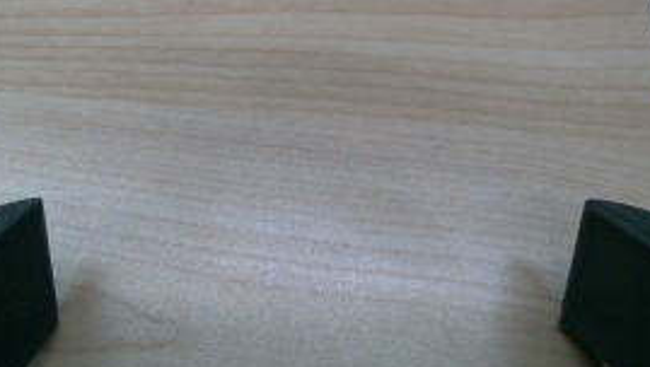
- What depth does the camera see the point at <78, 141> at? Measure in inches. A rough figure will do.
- ~4 in
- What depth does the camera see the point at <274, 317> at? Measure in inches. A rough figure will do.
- ~4 in
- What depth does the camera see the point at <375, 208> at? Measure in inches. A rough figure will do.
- ~4 in
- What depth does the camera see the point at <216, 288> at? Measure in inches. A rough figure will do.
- ~4 in
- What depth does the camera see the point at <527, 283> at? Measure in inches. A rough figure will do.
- ~4 in
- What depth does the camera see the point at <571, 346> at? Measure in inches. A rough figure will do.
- ~4 in
